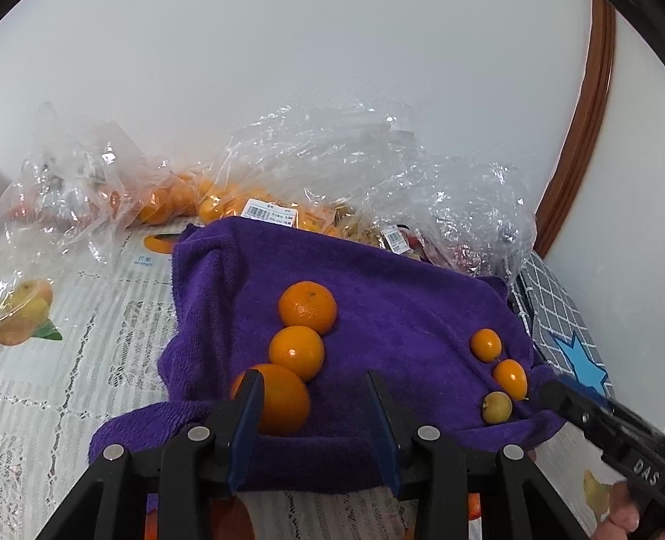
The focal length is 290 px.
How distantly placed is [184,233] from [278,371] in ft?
0.617

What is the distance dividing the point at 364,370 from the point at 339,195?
237mm

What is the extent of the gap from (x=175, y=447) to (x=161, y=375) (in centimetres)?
8.0

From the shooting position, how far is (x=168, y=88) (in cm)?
28.5

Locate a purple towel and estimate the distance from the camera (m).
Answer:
(394, 301), 0.293 m

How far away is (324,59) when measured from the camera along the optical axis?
0.330 metres

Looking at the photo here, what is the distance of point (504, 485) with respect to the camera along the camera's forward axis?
50 mm

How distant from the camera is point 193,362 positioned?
0.407 feet

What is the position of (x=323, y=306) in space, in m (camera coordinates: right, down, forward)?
(-0.006, 0.025, 0.202)

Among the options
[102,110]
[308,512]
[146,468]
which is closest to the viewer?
[146,468]

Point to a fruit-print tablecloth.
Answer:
(31,363)

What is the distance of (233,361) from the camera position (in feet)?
0.549

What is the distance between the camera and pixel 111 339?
14.4 cm

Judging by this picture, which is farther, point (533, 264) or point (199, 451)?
point (533, 264)

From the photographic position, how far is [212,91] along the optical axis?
310 mm

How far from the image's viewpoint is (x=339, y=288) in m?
0.280

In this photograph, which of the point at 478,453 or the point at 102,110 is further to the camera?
the point at 102,110

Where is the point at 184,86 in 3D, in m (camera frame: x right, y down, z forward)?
(-0.185, -0.247, 0.292)

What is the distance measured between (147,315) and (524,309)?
0.447 metres
